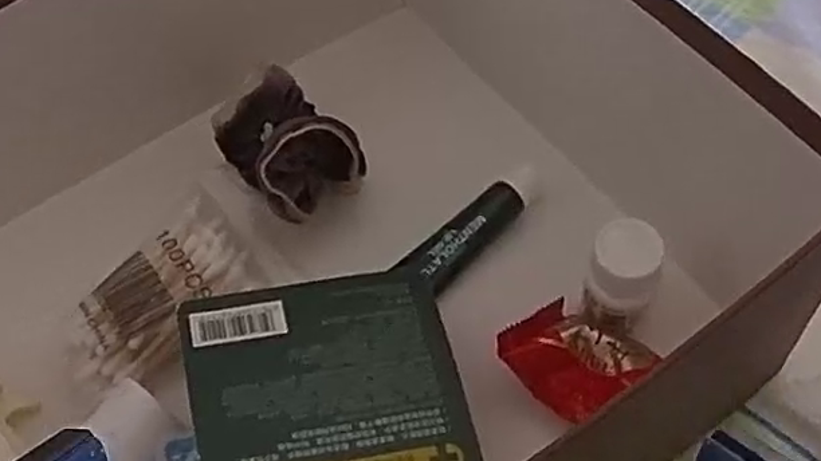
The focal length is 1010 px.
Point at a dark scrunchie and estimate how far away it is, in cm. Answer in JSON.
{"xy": [291, 145], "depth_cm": 37.3}
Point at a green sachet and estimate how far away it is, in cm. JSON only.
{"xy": [329, 400], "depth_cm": 32.5}
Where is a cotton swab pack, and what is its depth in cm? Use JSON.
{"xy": [161, 286], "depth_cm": 36.2}
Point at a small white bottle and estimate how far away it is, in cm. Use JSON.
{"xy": [620, 272], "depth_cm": 33.2}
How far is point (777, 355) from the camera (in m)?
0.327
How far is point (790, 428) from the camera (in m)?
0.344
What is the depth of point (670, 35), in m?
0.318
